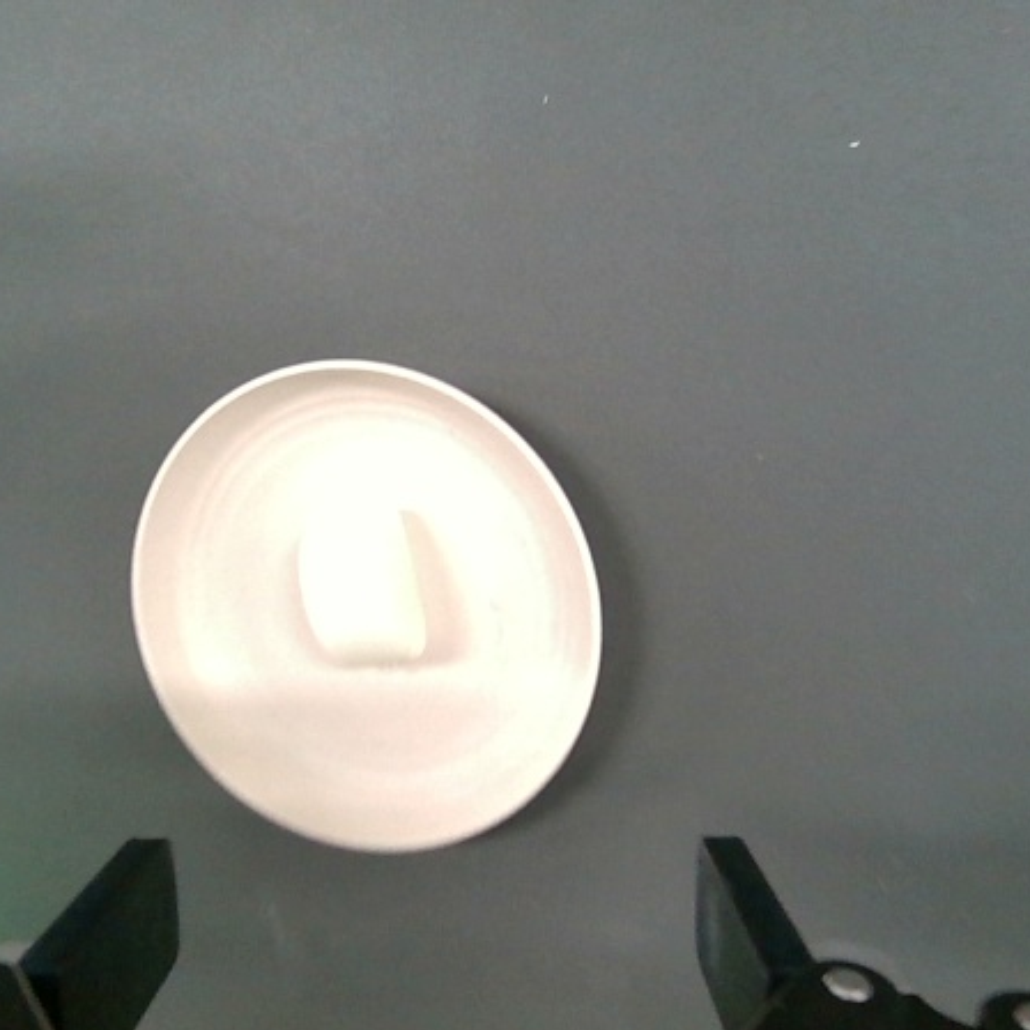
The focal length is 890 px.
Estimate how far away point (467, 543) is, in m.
0.347
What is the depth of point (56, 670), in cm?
41.2
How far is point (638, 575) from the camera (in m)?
0.337
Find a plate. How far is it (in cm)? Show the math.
Location: (265, 736)
Edges: (254, 381), (479, 831)
Size in pixels = sqrt((479 - 254)**2 + (831 - 381)**2) = 503 px
Physical size ~ 19.4 cm
Depth = focal length * physical size / size in pixels = 890 * 19.4 / 503 = 34.3 cm
